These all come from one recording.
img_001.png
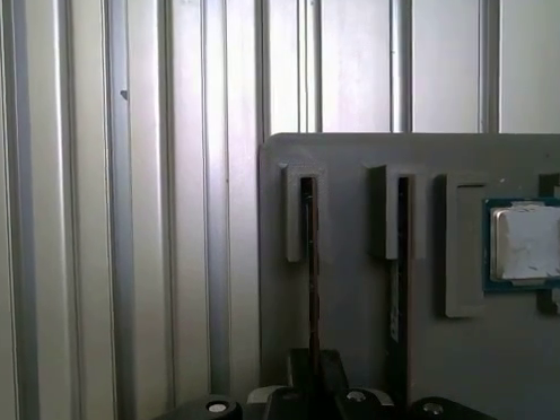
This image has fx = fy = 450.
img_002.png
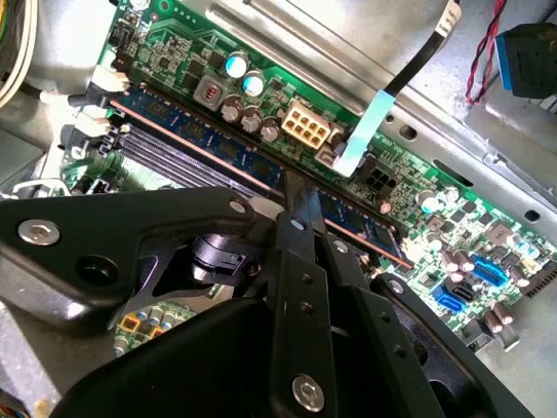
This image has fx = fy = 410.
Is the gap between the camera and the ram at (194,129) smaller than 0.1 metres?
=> No.
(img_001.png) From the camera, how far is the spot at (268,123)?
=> 0.187 metres.
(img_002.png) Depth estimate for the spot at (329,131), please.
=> 0.167 metres.
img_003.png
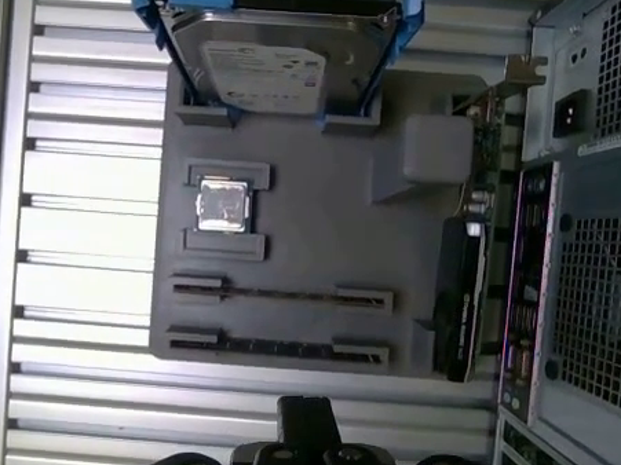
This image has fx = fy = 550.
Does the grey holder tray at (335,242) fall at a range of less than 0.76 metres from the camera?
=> Yes.
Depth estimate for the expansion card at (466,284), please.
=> 0.301 metres.
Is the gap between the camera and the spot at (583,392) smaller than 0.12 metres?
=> No.
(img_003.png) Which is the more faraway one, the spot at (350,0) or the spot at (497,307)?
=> The spot at (497,307).
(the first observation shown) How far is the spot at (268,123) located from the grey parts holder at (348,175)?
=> 0.040 metres.
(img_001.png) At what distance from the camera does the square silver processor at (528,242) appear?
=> 0.175 metres.
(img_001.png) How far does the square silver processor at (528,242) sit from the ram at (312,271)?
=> 0.087 metres.
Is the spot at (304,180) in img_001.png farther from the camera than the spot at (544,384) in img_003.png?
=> No.
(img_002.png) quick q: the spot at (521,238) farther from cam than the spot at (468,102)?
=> Yes.
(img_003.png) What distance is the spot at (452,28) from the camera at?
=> 0.383 metres.
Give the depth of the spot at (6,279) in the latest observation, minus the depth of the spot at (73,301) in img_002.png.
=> 0.298 metres.
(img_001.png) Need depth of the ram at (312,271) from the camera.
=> 0.171 metres.
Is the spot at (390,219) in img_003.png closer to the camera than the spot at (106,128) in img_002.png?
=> No.
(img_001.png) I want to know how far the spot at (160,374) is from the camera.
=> 0.185 metres.
